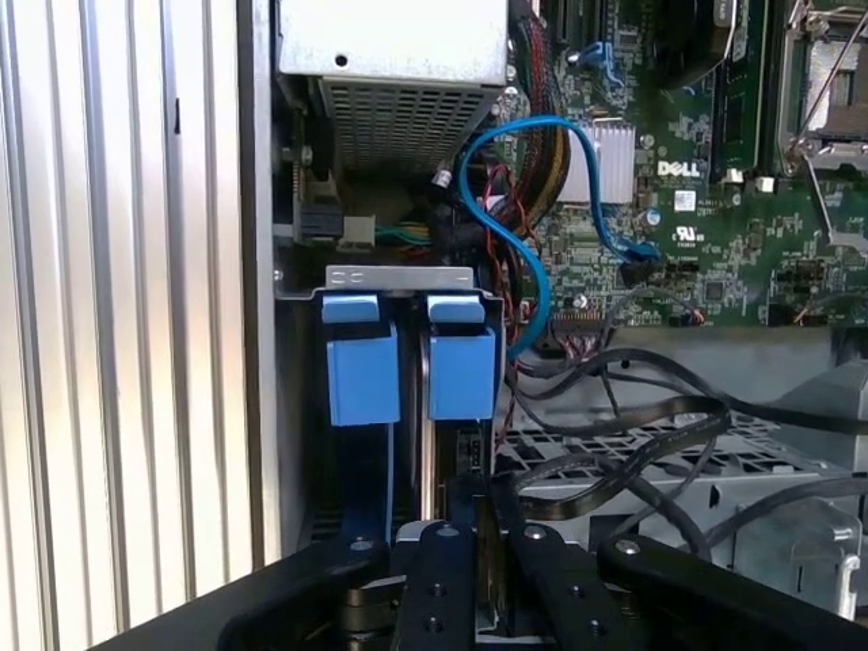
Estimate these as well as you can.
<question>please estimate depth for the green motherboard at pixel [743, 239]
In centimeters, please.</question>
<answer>32.2 centimeters</answer>
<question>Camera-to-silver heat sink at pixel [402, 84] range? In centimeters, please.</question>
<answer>14.8 centimeters</answer>
